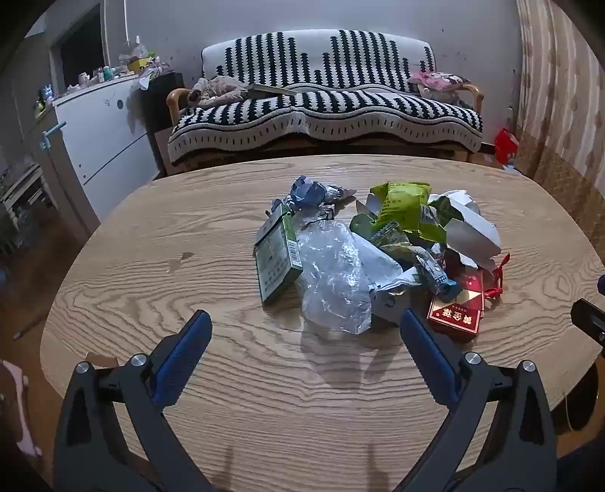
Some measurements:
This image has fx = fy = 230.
the surface at [387, 323] ↔ the surface at [413, 296] distance ... 1.4 inches
the surface at [204, 365] distance from viewpoint ... 7.1 inches
wooden table position in the image ... [151, 265]
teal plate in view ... no
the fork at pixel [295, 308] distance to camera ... not in frame
